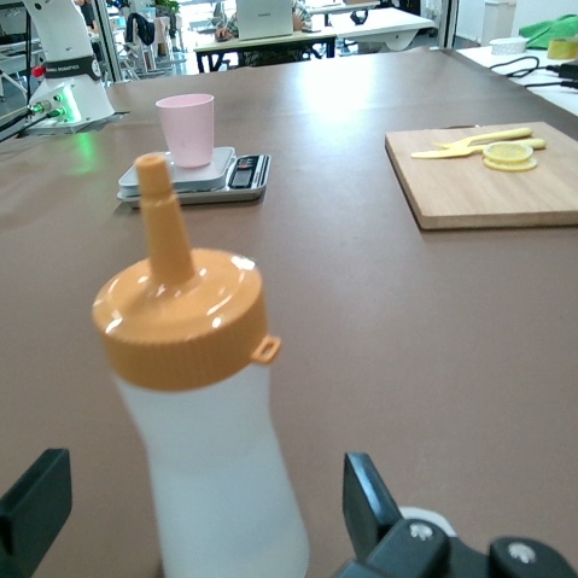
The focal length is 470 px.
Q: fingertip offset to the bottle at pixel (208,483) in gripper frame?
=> left: 0.0 inches, then down: 0.3 inches, then back: 0.1 inches
